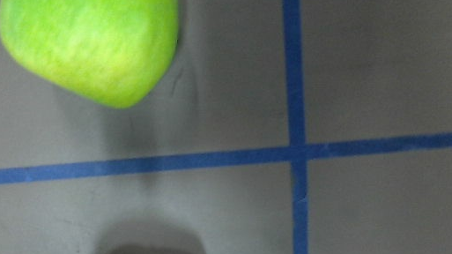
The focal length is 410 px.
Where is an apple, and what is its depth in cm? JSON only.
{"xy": [99, 35], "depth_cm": 16.3}
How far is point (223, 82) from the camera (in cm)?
24.0
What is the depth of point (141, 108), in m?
0.245
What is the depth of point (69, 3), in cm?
15.9
